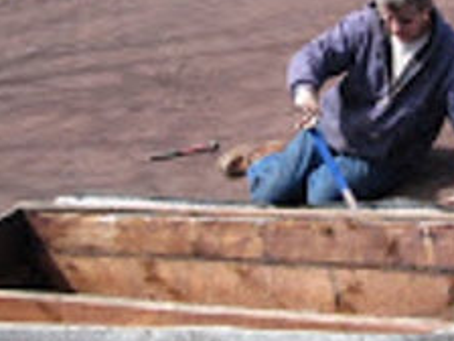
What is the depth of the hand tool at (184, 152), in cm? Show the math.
Edges: (147, 157), (220, 145)
Actual span across the line of sight ≈ 39.3 cm
Apparent span = √((220 − 147)² + (157 − 145)²) = 74 px
Focal length ≈ 980 px
Depth = focal length × actual span ÷ apparent span = 980 × 39.3 ÷ 74 = 520.5 cm
